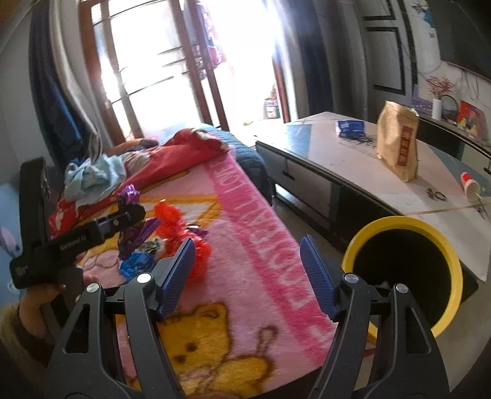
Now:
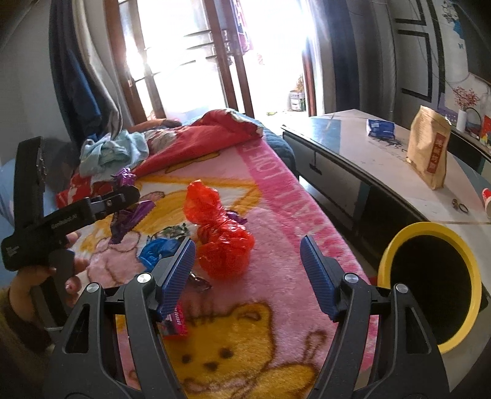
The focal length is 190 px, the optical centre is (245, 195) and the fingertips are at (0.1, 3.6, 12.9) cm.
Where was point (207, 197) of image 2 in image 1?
[171, 214]
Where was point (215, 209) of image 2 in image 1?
[177, 224]
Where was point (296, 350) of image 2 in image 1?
[250, 343]
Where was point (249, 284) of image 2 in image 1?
[209, 288]
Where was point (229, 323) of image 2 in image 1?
[193, 321]
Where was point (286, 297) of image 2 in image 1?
[240, 297]
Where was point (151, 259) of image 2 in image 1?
[129, 271]
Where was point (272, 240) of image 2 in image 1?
[229, 248]
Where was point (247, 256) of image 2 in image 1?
[204, 263]
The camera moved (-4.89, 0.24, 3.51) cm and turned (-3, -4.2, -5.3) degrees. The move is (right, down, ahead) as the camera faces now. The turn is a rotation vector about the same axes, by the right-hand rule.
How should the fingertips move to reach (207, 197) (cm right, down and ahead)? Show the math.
Match in image 1: (171, 214)
Lens distortion: too large to triangulate
Estimated depth ~ 27.2 cm
Right of the camera = (x - centre x) * depth / focal length = (207 - 245) * 27.2 / 190 = -5.4 cm
Down from the camera = (y - centre y) * depth / focal length = (197 - 195) * 27.2 / 190 = 0.3 cm
From the fingertips = (right, down, depth) - fingertips = (-5.4, 0.3, 27.2) - (0.1, 3.6, 12.9) = (-5.5, -3.3, 14.3) cm
Between the fingers? no
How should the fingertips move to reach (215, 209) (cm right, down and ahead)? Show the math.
Match in image 1: (177, 224)
Lens distortion: too large to triangulate
Estimated depth ~ 26.2 cm
Right of the camera = (x - centre x) * depth / focal length = (215 - 245) * 26.2 / 190 = -4.1 cm
Down from the camera = (y - centre y) * depth / focal length = (209 - 195) * 26.2 / 190 = 1.9 cm
From the fingertips = (right, down, depth) - fingertips = (-4.1, 1.9, 26.2) - (0.1, 3.6, 12.9) = (-4.2, -1.7, 13.3) cm
Between the fingers? no
